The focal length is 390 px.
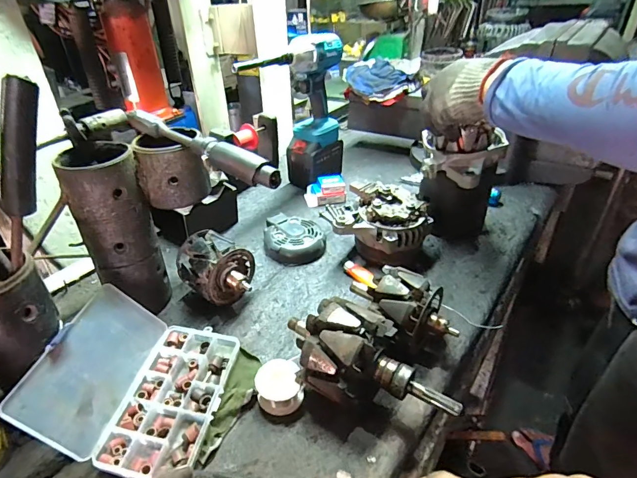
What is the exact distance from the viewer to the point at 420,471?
0.417m

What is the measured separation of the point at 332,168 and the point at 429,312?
0.480 m

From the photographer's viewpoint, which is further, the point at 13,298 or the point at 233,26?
the point at 233,26

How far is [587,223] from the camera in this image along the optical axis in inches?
35.29

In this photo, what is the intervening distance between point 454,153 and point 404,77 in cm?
35.2

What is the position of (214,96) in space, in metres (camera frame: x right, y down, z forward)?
(-0.350, -0.473, 1.269)

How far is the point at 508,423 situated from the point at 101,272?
1.307m

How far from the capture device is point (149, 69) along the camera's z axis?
874 millimetres

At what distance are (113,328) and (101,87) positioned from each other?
2.145 feet

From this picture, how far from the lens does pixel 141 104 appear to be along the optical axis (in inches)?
34.58

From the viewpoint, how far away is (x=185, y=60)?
116.6 centimetres

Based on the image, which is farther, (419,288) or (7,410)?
(419,288)

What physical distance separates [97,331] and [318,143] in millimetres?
541

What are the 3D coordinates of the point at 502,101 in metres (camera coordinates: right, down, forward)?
(0.190, -0.144, 0.429)

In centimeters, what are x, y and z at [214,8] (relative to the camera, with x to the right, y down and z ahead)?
(-30.8, -67.8, 112.2)

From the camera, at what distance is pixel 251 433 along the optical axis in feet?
1.368

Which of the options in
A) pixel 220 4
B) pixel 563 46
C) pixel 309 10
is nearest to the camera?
pixel 563 46

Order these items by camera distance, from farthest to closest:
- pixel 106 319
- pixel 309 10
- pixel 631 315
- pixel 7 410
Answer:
1. pixel 309 10
2. pixel 631 315
3. pixel 106 319
4. pixel 7 410

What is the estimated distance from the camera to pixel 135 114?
48.8 cm

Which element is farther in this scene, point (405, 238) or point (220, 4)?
point (220, 4)

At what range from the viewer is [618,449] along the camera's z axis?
62.8cm

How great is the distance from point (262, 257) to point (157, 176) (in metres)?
0.240

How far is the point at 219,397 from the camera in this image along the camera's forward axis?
424 millimetres
